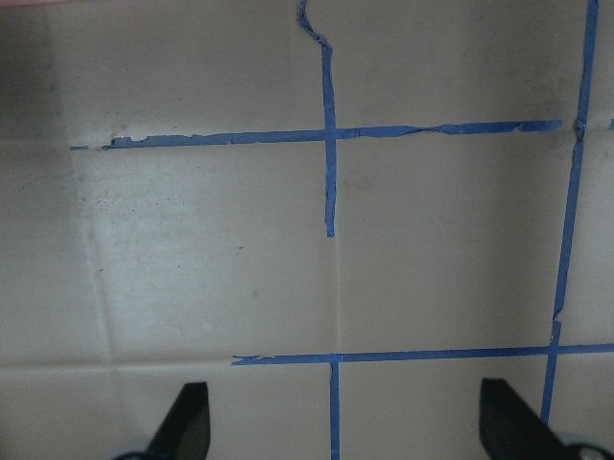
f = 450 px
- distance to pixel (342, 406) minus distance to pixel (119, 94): 9.0 cm
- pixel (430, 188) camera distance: 43.9 cm
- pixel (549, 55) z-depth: 40.5 cm
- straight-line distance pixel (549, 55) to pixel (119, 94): 39.7 cm
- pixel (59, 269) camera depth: 46.3 cm
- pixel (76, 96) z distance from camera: 41.6 cm
